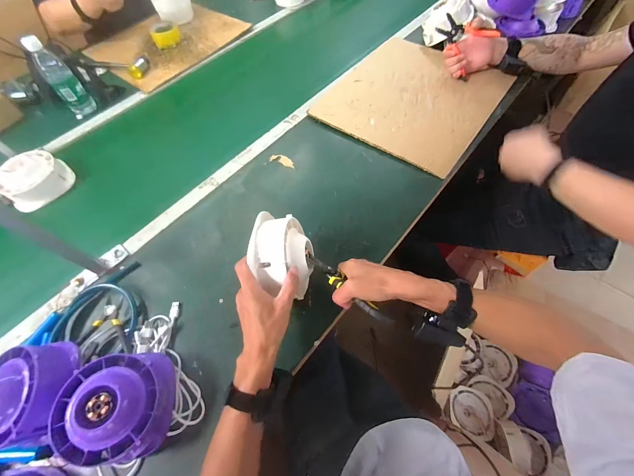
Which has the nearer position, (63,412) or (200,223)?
(63,412)

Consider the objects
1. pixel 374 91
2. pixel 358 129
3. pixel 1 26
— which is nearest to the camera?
pixel 358 129

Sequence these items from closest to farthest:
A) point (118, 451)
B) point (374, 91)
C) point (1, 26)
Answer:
point (118, 451)
point (374, 91)
point (1, 26)

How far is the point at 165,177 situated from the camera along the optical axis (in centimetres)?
84.7

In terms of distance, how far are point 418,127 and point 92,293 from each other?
786mm

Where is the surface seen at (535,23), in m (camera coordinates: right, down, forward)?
(0.607, -0.593, 0.780)

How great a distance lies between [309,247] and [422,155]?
14.99 inches

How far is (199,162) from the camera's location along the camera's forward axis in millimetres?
906

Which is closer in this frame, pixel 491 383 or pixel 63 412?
pixel 63 412

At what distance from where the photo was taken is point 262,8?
1083 mm

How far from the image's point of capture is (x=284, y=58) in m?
0.924

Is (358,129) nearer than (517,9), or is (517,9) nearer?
(358,129)

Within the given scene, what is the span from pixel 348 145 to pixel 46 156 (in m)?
0.722

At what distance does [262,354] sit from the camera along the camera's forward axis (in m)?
0.363

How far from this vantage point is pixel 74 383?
0.388m

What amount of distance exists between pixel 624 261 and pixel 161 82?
5.983 feet

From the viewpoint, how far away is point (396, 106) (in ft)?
2.409

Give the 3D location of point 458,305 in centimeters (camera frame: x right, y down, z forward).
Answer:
(18.6, 8.9, 36.8)

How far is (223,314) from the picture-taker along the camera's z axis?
504 mm

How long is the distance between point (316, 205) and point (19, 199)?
678mm

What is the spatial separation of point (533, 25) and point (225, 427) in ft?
3.851

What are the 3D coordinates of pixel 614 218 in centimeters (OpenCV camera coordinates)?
(46.7, -3.0, 44.1)

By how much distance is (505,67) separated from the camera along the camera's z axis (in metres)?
0.734
